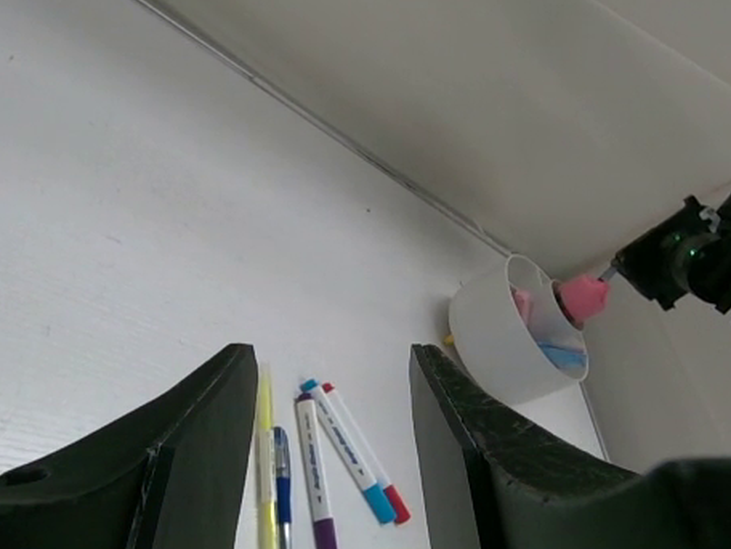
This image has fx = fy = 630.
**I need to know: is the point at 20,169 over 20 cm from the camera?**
Yes.

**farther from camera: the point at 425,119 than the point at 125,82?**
Yes.

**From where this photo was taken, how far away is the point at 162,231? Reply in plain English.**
About 45.2 cm.

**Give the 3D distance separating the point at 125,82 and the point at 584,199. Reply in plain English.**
approx 66.5 cm

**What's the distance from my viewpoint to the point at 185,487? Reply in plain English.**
I'd say 8.7 cm.

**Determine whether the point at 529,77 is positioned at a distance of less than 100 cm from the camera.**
Yes.

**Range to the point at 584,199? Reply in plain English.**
The point at 584,199 sits about 92.4 cm away.

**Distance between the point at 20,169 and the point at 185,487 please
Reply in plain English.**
Estimated: 37.0 cm.

